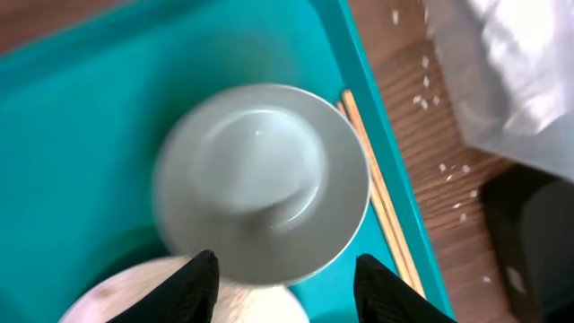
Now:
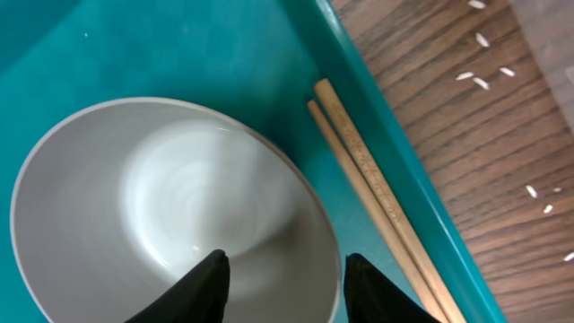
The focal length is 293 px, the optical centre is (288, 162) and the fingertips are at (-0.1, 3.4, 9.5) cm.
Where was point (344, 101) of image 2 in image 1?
[358, 105]
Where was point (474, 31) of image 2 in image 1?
[424, 75]
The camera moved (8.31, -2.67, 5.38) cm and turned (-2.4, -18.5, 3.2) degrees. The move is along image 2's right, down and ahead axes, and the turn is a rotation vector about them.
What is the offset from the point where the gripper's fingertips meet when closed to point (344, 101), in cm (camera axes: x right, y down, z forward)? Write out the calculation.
In image 1: (358, 105)
Lens distortion: small
Corrected for the turn = (358, 105) rotated by (2.4, 18.5, -3.2) degrees = (468, 75)
Parallax in x = 468 − 344 = 124 px
Pixels from centre = 468 − 288 = 180 px
Depth = (focal length × move right − pixels from centre × move ahead) ÷ parallax = (293 × 8.31 − 180 × 5.38) ÷ 124 = (2434.83 − 968.4) ÷ 124 = 1466.43 ÷ 124 = 11.8 cm
Right of the camera = (x − centre x) × depth ÷ focal length = (344 − 288) × 11.8 ÷ 293 = 2.3 cm
Down from the camera = (y − centre y) × depth ÷ focal length = (101 − 162) × 11.8 ÷ 293 = -2.5 cm
From the fingertips = (right, down, depth) − fingertips = (2.3, -2.5, 11.8) − (-0.1, 3.4, 9.5) = (2.4, -5.9, 2.3) cm
Between the fingers? no
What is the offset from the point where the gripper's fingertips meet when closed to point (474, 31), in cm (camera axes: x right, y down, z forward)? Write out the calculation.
In image 1: (424, 75)
Lens distortion: small
Corrected for the turn = (424, 75) rotated by (2.4, 18.5, -3.2) degrees = (561, 25)
Parallax in x = 561 − 474 = 87 px
Pixels from centre = 561 − 288 = 273 px
Depth = (focal length × move right − pixels from centre × move ahead) ÷ parallax = (293 × 8.31 − 273 × 5.38) ÷ 87 = (2434.83 − 1468.74) ÷ 87 = 966.09 ÷ 87 = 11.1 cm
Right of the camera = (x − centre x) × depth ÷ focal length = (474 − 288) × 11.1 ÷ 293 = 7.0 cm
Down from the camera = (y − centre y) × depth ÷ focal length = (31 − 162) × 11.1 ÷ 293 = -5.0 cm
From the fingertips = (right, down, depth) − fingertips = (7.0, -5.0, 11.1) − (-0.1, 3.4, 9.5) = (7.1, -8.4, 1.6) cm
Between the fingers? no
